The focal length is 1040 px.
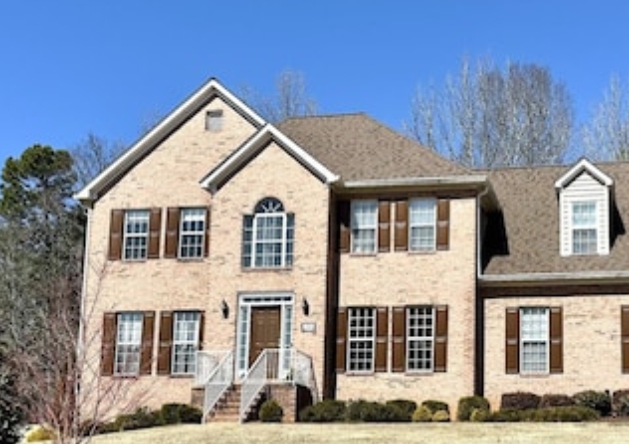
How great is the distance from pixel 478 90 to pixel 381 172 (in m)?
22.4

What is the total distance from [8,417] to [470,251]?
1312 cm

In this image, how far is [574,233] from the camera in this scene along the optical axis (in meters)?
28.8

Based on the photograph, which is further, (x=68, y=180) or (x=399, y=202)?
(x=68, y=180)

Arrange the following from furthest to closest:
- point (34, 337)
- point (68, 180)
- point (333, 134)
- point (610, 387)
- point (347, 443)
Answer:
point (68, 180)
point (34, 337)
point (333, 134)
point (610, 387)
point (347, 443)

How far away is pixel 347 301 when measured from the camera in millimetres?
28882

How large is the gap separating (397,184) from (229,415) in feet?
25.3

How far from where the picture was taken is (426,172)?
2897 centimetres

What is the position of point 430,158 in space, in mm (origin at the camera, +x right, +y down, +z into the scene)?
(3341, -1825, 29516)

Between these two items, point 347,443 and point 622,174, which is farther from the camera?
point 622,174

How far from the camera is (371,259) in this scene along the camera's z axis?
95.2ft

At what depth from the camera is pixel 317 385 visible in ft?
92.0

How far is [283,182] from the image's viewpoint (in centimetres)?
2929

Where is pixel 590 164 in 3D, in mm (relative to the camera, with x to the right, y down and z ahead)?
(7842, -1642, 29044)

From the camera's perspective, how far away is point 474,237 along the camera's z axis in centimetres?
2824

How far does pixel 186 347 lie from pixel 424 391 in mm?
6978

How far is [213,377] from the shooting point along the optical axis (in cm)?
2793

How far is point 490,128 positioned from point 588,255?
22.4m

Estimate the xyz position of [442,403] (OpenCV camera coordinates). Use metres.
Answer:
(3.40, 4.79, 27.26)

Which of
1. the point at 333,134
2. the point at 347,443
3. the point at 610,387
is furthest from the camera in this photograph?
the point at 333,134

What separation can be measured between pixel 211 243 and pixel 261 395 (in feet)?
15.6

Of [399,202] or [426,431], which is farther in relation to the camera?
[399,202]

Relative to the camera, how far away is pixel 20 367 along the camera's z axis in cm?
2080
